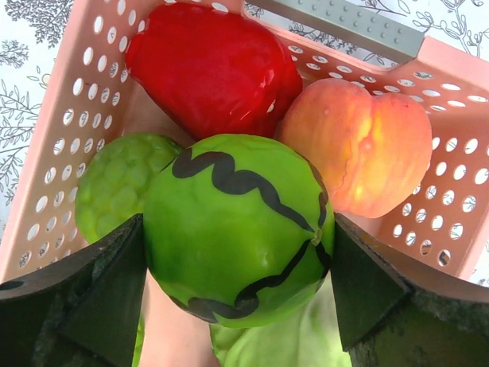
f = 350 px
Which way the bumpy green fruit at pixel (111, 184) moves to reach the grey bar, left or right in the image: right.
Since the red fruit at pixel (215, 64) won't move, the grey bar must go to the left in the image to meet it.
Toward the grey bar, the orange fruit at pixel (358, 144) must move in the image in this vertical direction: up.
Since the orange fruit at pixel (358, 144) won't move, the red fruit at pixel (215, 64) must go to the right in the image to meet it.
